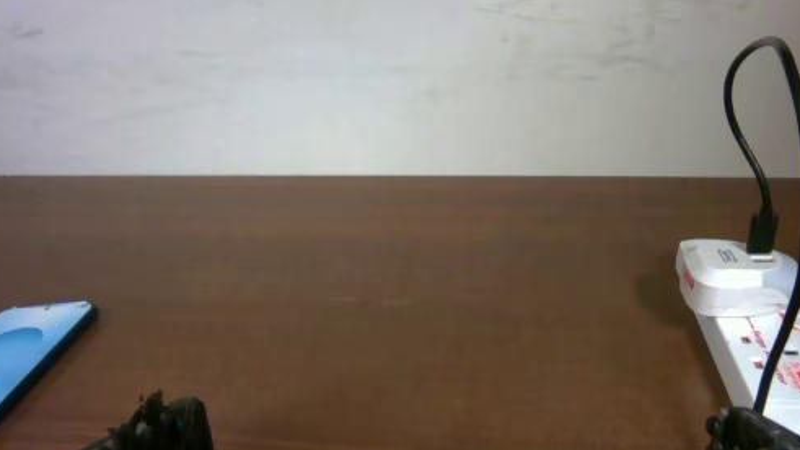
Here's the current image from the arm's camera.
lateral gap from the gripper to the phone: left: 31.8 centimeters
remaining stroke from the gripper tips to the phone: 21.3 centimeters
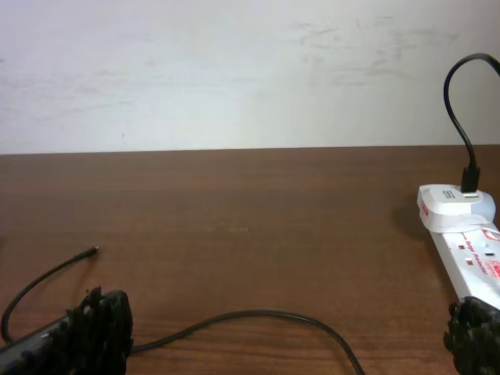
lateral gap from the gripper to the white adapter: right: 17.1 centimeters
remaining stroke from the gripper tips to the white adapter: 16.7 centimeters
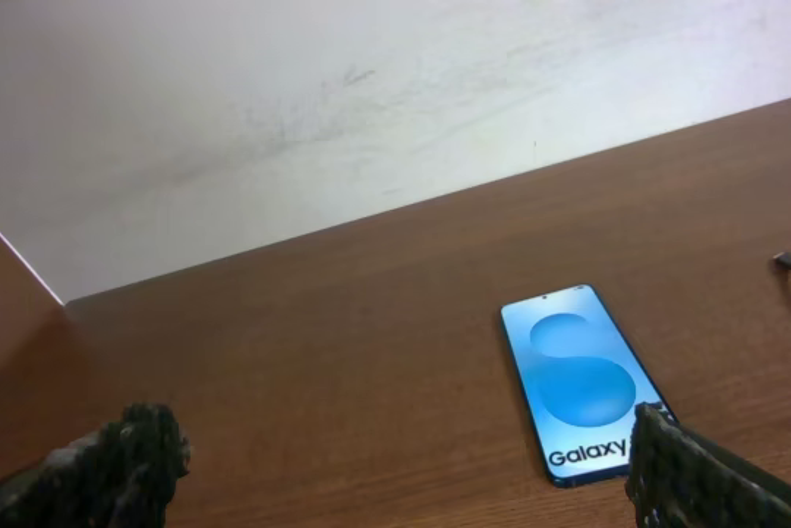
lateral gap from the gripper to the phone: right: 10.8 centimeters
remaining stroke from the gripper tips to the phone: 16.5 centimeters
